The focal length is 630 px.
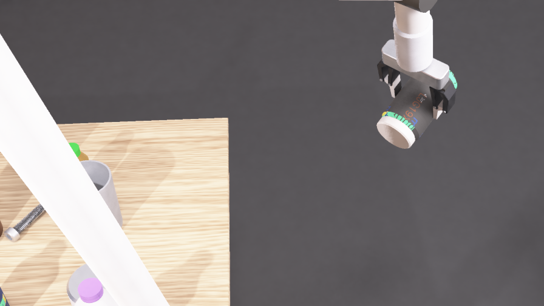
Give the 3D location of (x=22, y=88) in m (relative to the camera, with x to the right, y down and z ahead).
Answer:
(-0.155, -0.040, 0.391)

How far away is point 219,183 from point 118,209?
0.641ft

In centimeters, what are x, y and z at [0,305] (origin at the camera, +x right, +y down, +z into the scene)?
(-38.6, 21.6, 89.5)

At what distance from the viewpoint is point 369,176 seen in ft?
6.830

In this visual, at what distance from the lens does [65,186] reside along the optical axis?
17.87 inches

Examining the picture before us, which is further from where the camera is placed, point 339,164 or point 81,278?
point 339,164

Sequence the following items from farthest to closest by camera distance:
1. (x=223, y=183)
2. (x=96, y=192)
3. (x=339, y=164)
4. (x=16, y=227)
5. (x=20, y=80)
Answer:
(x=339, y=164) → (x=223, y=183) → (x=16, y=227) → (x=96, y=192) → (x=20, y=80)

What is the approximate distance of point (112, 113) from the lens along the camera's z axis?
2335 mm

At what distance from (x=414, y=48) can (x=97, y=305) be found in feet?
1.701

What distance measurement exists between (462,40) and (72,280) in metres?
2.168

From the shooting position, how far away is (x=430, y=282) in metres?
1.770

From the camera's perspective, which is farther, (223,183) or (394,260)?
(394,260)

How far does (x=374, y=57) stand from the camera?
102.15 inches

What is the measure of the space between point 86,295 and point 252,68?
182.9 centimetres

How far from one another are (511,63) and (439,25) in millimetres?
379

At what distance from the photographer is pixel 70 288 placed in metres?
0.949

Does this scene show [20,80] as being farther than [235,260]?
No

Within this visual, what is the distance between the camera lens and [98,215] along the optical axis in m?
0.496

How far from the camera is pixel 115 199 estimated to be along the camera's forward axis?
1040 mm

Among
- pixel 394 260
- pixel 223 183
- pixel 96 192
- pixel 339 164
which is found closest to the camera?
pixel 96 192

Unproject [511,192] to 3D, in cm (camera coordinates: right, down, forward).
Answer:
(77.1, 12.6, 202.8)

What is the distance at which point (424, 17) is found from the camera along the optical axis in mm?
748

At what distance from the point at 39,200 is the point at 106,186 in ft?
1.777
